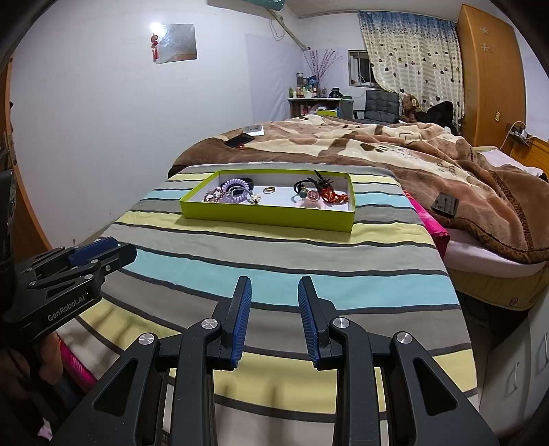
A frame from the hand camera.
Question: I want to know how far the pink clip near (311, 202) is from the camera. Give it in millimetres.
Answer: Maybe 340 millimetres.

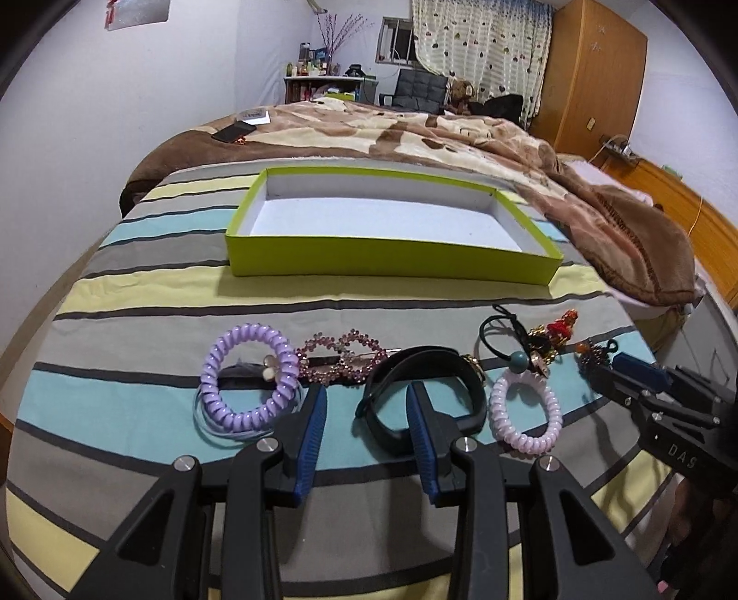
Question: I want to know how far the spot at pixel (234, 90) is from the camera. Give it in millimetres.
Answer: Maybe 1332 millimetres.

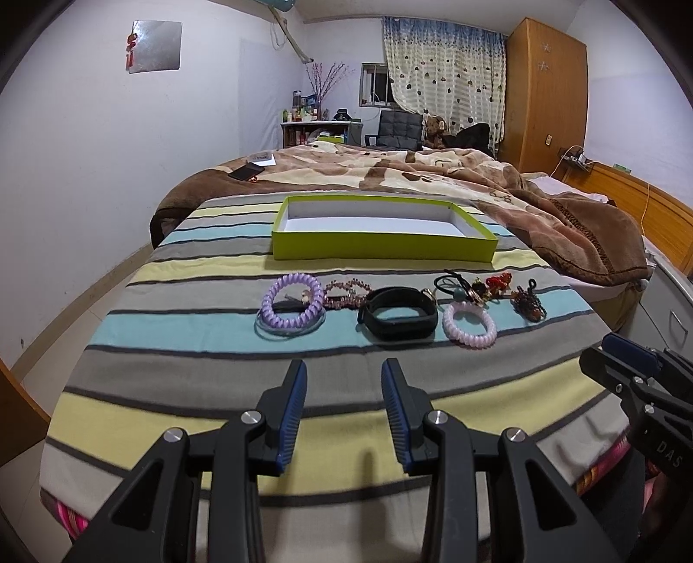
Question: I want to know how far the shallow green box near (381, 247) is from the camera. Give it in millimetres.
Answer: Maybe 291 millimetres.

